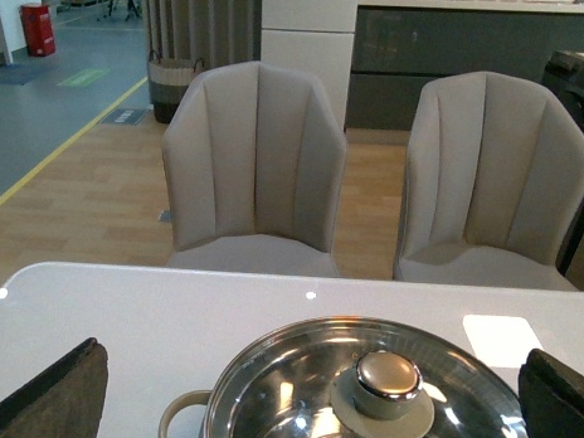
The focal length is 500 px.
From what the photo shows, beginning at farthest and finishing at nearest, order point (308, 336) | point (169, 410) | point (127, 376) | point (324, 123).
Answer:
1. point (324, 123)
2. point (127, 376)
3. point (308, 336)
4. point (169, 410)

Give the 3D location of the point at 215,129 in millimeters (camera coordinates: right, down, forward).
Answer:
(-206, -240, 1361)

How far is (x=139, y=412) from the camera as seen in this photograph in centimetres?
52.7

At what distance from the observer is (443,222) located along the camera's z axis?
55.26 inches

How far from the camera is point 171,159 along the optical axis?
4.259 feet

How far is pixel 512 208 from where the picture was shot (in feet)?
4.554

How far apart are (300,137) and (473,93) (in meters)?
0.462

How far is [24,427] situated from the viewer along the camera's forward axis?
0.226 ft

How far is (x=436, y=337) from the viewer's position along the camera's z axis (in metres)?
0.434

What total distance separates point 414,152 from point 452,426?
967 millimetres

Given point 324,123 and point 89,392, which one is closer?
point 89,392

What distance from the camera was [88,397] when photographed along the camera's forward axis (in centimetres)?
8.7

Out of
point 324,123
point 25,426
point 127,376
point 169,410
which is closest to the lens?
point 25,426

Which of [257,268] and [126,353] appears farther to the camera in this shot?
[257,268]

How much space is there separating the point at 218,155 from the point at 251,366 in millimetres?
1044

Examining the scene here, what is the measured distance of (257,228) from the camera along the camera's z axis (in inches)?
59.31

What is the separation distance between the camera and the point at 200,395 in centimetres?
38.6

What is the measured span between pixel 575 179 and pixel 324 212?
0.621 m

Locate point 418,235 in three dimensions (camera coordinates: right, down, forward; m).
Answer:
(0.339, 0.048, 1.374)

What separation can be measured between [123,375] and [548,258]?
1186 millimetres

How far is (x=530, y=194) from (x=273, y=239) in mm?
698

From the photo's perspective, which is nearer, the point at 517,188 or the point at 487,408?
the point at 487,408

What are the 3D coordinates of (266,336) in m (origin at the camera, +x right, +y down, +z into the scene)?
(-0.022, 0.100, 0.421)
